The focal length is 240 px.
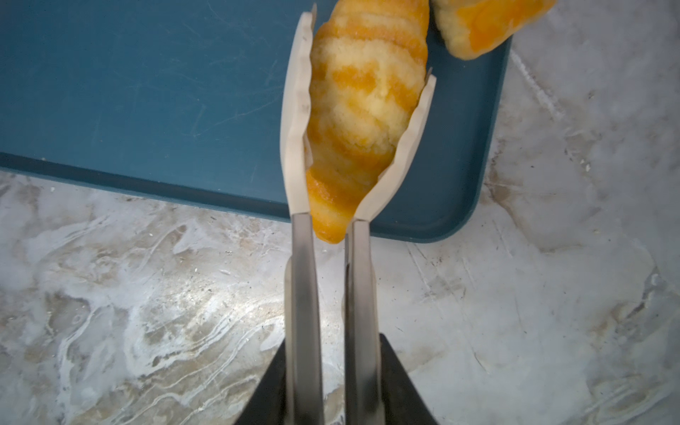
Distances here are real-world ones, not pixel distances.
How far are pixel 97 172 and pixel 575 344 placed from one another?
0.370 meters

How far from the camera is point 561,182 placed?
0.573ft

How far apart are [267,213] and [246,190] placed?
23mm

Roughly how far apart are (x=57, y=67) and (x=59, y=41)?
0.016m

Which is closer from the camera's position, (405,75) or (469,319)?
(405,75)

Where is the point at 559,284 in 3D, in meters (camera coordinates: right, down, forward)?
(0.163, 0.050, 0.181)

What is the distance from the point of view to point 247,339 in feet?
0.592

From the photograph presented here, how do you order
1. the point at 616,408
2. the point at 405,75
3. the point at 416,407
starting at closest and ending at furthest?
the point at 416,407, the point at 405,75, the point at 616,408

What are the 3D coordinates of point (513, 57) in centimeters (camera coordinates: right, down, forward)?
(11.9, -10.0, 16.6)

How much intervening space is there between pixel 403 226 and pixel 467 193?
0.048m

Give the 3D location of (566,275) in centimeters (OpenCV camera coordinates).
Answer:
(16.8, 4.4, 18.1)

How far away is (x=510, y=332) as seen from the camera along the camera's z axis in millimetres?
184

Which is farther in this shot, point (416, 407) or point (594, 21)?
point (594, 21)

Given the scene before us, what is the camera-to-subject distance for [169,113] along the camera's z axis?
6.26 inches

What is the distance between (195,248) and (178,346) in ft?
0.241

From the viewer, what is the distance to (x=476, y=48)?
132mm

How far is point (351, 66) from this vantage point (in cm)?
10.6

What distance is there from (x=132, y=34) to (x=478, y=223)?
0.872 ft

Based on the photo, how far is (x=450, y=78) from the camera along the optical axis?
0.162 meters

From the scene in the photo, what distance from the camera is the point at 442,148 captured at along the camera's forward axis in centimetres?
16.6

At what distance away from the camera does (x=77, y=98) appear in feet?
0.517

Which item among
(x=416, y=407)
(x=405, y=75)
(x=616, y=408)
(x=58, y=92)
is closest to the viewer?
(x=416, y=407)

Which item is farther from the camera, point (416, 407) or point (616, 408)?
point (616, 408)
